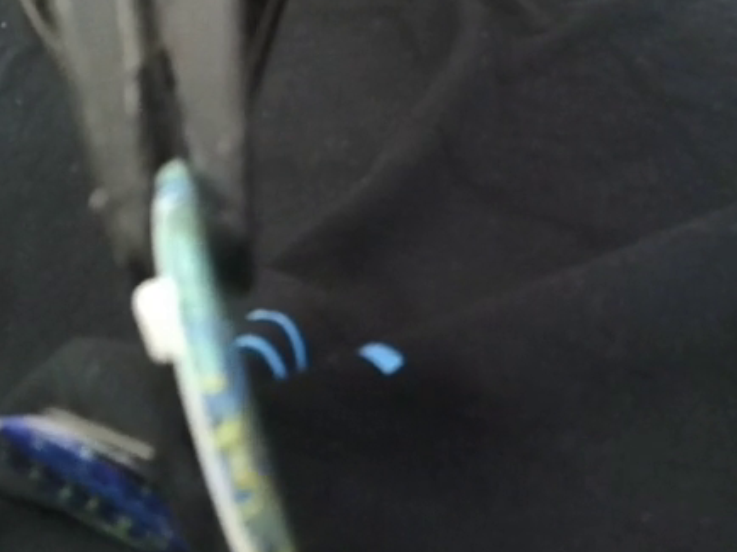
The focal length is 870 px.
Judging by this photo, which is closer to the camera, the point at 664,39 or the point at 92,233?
the point at 92,233

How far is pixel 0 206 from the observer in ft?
0.914

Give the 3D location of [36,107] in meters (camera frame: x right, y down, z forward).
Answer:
(-0.131, -0.066, 0.327)

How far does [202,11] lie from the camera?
0.080 m

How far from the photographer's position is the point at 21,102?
33.1 cm

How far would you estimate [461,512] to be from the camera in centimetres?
16.9

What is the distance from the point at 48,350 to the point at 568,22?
0.240m

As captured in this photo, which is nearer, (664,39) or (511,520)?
(511,520)

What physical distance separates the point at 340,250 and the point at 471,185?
4.8cm

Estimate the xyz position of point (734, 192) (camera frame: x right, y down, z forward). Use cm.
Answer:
(11.0, -2.5, 24.7)

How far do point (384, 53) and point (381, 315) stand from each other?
0.488 ft

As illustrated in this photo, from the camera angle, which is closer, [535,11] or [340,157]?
[340,157]

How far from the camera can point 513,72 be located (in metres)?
0.314

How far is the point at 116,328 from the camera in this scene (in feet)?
0.749

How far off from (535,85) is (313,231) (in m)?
0.108

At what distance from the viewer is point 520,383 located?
0.613 feet

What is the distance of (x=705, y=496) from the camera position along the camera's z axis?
0.557 ft

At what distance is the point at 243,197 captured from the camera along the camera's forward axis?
81 millimetres

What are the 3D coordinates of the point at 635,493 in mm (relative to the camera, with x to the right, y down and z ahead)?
(55, 45, 171)

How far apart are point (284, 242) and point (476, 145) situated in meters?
0.074

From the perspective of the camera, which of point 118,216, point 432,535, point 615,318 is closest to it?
point 118,216

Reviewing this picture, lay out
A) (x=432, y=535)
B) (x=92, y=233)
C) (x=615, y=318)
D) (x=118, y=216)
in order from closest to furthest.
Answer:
(x=118, y=216) → (x=432, y=535) → (x=615, y=318) → (x=92, y=233)

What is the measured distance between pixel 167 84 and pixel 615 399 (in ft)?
0.446
